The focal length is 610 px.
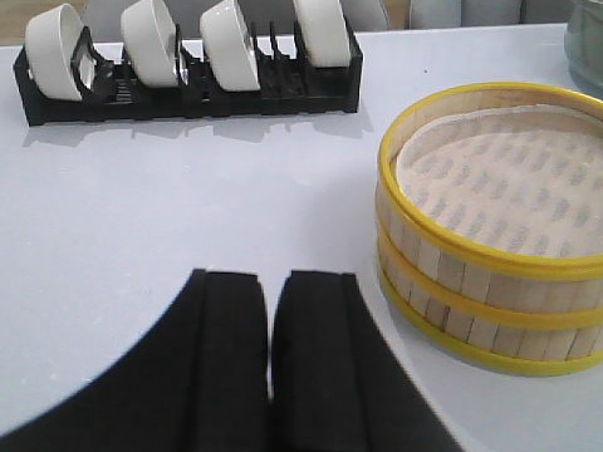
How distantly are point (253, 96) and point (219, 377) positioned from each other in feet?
2.213

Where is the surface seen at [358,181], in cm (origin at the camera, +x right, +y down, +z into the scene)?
(6.1, -4.8, 65.9)

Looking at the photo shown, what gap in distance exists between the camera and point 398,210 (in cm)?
45.3

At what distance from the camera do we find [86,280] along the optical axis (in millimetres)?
540

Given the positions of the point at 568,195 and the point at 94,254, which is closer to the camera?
the point at 568,195

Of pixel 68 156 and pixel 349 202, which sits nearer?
pixel 349 202

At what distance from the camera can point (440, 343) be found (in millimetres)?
500

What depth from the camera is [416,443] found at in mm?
76

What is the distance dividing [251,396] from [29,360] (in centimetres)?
45.0

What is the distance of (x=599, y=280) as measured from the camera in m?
0.415

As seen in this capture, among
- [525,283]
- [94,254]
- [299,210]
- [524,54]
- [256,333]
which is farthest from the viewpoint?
[524,54]

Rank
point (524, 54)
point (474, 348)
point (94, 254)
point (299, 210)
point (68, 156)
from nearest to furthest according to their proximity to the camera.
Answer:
point (474, 348) < point (94, 254) < point (299, 210) < point (68, 156) < point (524, 54)

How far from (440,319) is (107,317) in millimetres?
267

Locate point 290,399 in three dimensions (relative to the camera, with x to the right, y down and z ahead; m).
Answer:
(-0.001, 0.023, 0.084)

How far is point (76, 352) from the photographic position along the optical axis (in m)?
0.485

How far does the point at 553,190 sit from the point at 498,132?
81 mm

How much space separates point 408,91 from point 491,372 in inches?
16.77

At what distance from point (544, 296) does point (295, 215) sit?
0.851 feet

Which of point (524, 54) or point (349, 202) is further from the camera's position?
point (524, 54)

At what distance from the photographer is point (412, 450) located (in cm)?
7.5

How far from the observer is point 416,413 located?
0.082m

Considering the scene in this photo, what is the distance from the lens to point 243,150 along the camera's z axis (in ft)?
2.281

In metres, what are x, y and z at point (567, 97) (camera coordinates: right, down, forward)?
(0.229, -0.112, 0.540)
